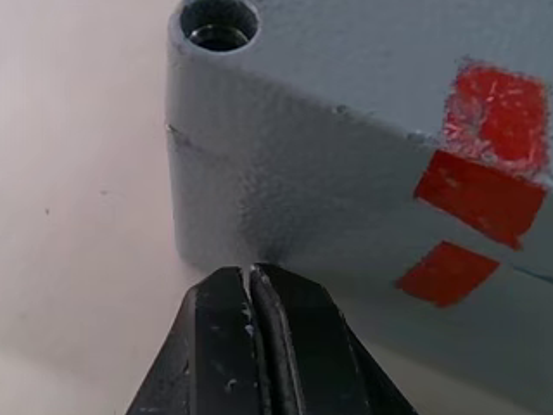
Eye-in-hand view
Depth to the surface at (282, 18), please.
about 2.6 inches
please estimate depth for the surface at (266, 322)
about 3.1 inches
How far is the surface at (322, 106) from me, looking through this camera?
about 2.5 inches
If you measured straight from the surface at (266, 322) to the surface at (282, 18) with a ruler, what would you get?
about 1.3 inches
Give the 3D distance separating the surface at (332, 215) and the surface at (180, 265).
about 1.7 inches
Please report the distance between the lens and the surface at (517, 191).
about 2.6 inches
